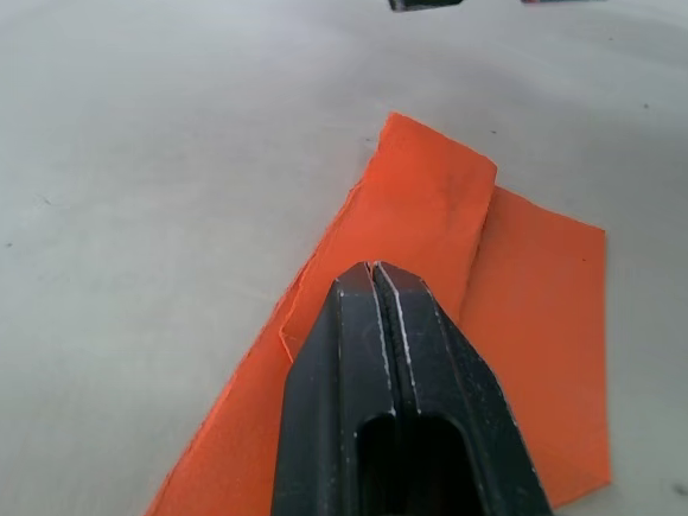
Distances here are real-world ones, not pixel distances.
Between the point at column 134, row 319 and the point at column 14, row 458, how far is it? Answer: The actual distance between the point at column 14, row 458 and the point at column 134, row 319 is close to 36 mm.
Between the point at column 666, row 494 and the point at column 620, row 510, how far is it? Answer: The actual distance between the point at column 620, row 510 and the point at column 666, row 494 is close to 12 mm.
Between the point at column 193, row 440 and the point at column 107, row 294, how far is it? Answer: The actual distance between the point at column 107, row 294 and the point at column 193, row 440 is close to 46 mm.
